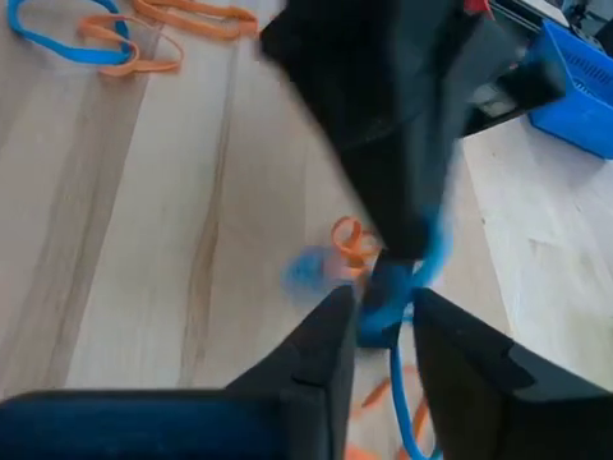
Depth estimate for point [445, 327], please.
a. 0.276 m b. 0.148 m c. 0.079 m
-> c. 0.079 m
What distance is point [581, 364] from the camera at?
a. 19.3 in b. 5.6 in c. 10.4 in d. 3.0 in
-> c. 10.4 in
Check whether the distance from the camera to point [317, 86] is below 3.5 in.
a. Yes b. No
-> b. No
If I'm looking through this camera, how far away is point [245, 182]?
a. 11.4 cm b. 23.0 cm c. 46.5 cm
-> b. 23.0 cm
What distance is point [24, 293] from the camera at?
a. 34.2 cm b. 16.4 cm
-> b. 16.4 cm
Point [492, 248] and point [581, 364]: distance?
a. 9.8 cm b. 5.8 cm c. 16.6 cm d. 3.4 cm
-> a. 9.8 cm
